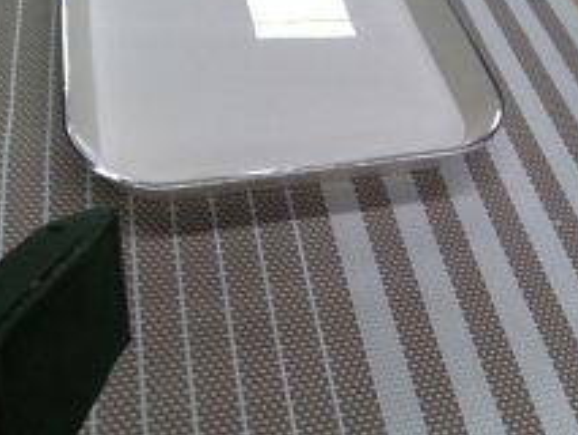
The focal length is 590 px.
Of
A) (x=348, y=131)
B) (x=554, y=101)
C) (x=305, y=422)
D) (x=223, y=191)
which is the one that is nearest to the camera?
(x=305, y=422)

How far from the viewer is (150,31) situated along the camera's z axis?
0.765 feet

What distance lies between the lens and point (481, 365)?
17.3cm

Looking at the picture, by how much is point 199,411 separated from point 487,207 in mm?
118

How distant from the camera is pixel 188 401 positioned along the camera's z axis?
16.0 cm

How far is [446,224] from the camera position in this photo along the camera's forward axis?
19.9 cm

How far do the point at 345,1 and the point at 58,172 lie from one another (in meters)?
0.143

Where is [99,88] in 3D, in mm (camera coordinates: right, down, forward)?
(-68, -46, 214)

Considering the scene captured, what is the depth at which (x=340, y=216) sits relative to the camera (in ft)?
0.646

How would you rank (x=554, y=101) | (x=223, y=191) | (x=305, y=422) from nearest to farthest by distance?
(x=305, y=422)
(x=223, y=191)
(x=554, y=101)

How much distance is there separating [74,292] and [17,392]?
1.5cm

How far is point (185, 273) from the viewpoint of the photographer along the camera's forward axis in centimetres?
18.0

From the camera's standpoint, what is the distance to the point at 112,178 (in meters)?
0.175

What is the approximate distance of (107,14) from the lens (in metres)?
0.235

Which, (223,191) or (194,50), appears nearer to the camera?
(223,191)

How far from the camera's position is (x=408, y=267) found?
18.9 cm

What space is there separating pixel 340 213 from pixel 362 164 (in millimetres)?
18

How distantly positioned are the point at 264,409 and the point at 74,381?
91 millimetres

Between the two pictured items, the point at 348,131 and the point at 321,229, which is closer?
the point at 321,229

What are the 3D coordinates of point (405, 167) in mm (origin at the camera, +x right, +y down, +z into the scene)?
(41, -17, 202)

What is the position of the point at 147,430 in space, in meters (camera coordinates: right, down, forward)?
(-0.036, 0.055, 0.155)

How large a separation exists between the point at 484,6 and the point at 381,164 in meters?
0.124
